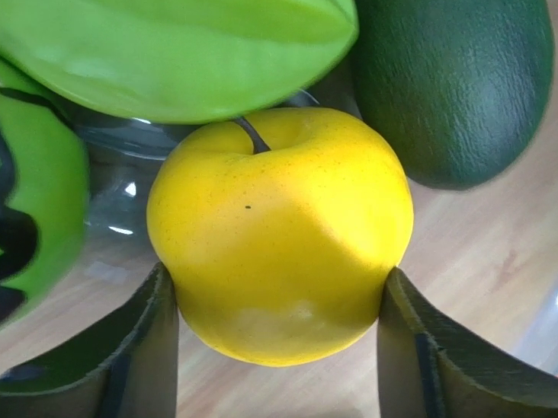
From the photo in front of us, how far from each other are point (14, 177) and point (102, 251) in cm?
8.4

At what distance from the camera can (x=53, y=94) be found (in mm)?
123

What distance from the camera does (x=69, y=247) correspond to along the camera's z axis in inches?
5.02

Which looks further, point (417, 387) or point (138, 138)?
point (138, 138)

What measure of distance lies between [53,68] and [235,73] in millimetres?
41

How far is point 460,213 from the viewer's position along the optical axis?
212 millimetres

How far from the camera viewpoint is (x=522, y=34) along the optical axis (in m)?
0.129

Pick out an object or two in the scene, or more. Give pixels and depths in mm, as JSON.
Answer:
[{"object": "yellow fruit", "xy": [281, 238], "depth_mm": 118}, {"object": "ridged green fruit", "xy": [149, 17], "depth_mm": 110}]

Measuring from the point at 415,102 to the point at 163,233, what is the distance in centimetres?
7.7

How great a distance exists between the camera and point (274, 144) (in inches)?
5.08

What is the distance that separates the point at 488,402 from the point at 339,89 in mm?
137

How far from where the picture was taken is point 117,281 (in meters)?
0.194

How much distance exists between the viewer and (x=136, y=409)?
0.085 meters

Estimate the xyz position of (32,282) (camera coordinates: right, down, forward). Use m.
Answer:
(-0.059, 0.018, 0.119)

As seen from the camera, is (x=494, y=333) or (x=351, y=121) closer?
(x=351, y=121)

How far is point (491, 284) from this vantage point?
22.8 centimetres

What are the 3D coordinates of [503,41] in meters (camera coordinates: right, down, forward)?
(0.059, -0.044, 0.129)

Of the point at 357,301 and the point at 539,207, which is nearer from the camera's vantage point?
the point at 357,301
